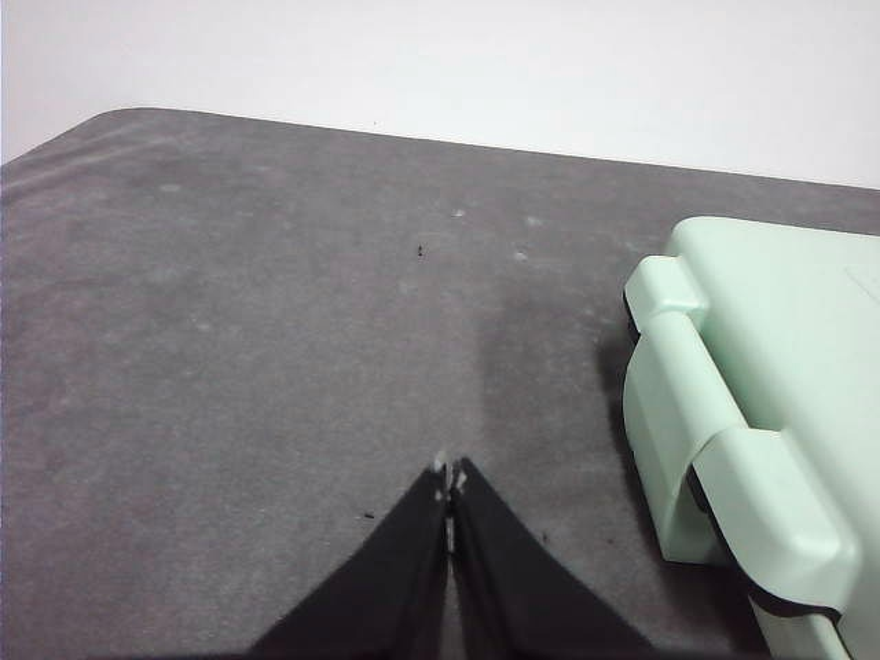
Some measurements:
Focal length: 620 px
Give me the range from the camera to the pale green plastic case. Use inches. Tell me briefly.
In camera coordinates, the pale green plastic case has a depth of 9 in.
